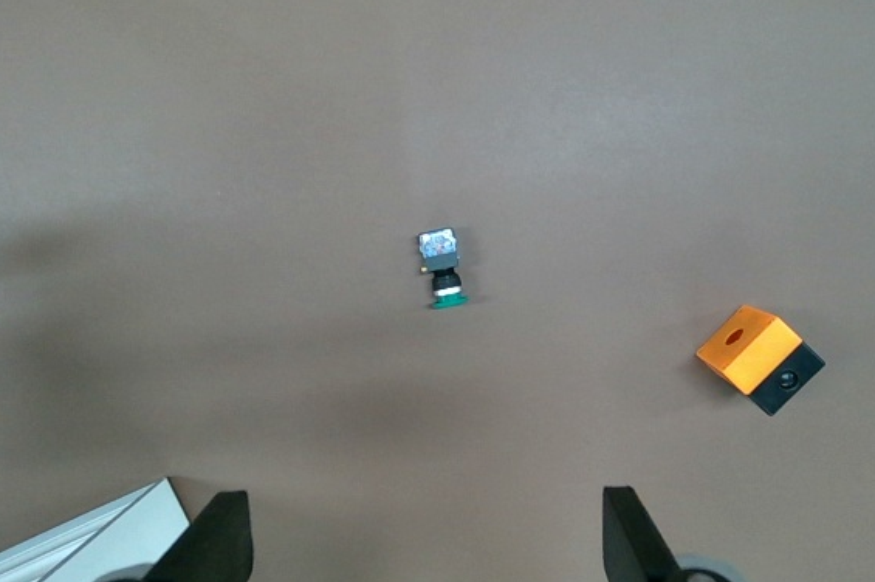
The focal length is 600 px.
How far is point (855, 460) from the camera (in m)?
0.634
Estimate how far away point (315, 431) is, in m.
0.649
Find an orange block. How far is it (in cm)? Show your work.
Location: (747, 349)
Endpoints: (720, 375), (778, 317)
Size in the image = sqrt((778 - 720)^2 + (375 - 317)^2) = 82 px
Actual size: about 7.4 cm
Distance from the camera = focal length * actual size / size in the image = 600 * 7.4 / 82 = 54.1 cm
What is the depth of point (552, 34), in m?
0.591
